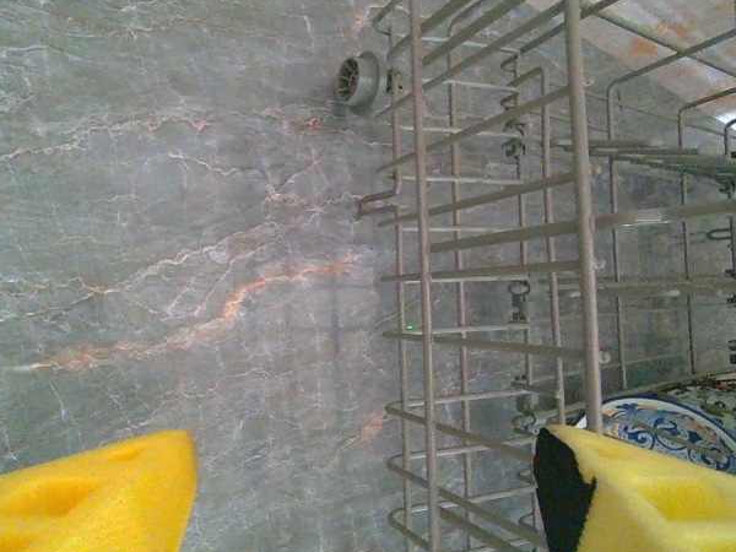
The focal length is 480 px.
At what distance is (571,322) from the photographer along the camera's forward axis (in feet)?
1.316

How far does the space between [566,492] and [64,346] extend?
21.5cm

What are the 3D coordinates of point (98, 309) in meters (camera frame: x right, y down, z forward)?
(-0.126, 0.016, 0.221)

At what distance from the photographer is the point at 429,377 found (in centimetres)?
21.9

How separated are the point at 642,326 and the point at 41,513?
0.493m

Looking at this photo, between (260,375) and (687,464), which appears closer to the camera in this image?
(687,464)

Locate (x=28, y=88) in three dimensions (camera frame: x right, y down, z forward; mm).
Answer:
(-153, -84, 212)

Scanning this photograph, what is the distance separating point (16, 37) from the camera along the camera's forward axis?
0.692ft

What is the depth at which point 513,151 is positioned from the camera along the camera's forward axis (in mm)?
370

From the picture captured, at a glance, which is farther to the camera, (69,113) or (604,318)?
(604,318)

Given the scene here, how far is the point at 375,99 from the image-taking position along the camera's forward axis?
0.271 meters

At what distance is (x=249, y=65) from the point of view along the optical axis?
268 mm

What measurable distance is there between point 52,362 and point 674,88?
0.605 meters

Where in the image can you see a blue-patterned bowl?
(676, 422)

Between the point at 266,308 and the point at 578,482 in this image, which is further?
the point at 266,308

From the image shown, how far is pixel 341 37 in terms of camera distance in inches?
11.90

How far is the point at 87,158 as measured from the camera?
0.223 meters

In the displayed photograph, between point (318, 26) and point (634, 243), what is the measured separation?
0.350 metres
